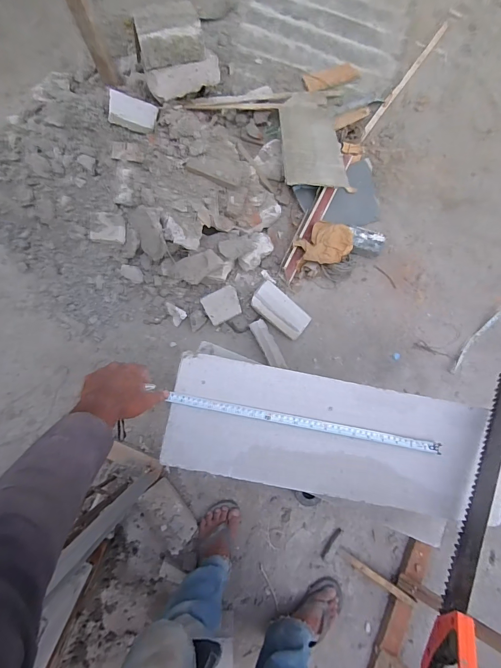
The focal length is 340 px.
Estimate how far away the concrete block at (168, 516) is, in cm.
100.9
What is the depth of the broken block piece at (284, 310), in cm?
109.6
